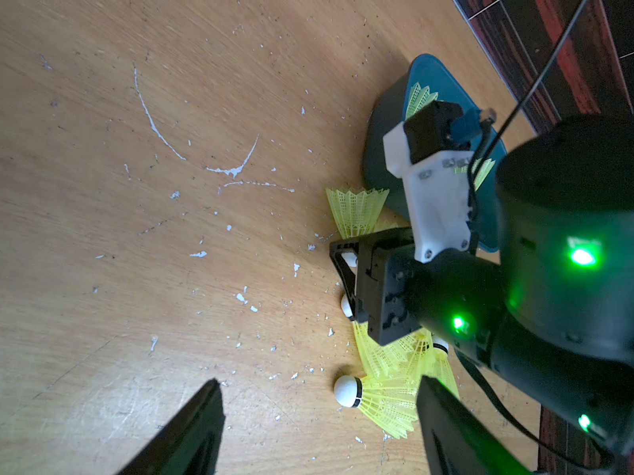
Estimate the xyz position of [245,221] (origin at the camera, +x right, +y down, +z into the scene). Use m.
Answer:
(-0.064, -0.013, 0.236)

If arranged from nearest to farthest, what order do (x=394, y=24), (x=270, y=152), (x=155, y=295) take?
(x=155, y=295) < (x=270, y=152) < (x=394, y=24)

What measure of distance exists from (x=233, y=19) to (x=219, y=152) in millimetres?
116

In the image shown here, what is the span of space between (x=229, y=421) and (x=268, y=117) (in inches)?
10.02

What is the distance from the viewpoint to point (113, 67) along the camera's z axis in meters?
0.19

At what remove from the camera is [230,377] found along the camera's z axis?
0.22m

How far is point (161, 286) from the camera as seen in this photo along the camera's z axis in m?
0.20

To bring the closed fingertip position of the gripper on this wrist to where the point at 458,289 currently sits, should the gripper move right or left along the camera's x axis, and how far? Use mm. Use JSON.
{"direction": "right", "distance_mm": 85}

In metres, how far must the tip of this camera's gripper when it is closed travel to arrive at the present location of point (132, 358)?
0.16

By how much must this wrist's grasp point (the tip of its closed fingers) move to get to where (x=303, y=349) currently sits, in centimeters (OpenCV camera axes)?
(-1.2, 5.3, 16.8)

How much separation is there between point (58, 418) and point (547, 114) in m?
0.95

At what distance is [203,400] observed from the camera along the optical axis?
79 millimetres

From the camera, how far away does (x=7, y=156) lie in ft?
0.51

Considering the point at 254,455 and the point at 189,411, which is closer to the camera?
the point at 189,411

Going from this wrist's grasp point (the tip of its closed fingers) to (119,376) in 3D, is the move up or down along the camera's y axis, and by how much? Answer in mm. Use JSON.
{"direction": "down", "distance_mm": 38}

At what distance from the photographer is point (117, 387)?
0.589ft

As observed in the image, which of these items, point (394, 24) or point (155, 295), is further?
point (394, 24)

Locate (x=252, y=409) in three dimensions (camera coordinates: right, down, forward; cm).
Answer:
(-5.7, 14.1, 23.2)

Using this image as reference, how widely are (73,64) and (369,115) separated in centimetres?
27.8

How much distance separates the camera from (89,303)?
0.17m

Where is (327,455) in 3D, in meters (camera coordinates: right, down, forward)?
(0.010, 0.210, 0.274)

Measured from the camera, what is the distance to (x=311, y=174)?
0.913 feet

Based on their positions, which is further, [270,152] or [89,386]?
[270,152]

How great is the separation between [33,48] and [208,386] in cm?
22.4

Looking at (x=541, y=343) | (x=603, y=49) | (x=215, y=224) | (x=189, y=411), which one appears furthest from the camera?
(x=603, y=49)

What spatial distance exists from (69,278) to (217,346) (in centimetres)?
10.9

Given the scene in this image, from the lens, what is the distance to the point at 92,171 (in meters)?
0.18
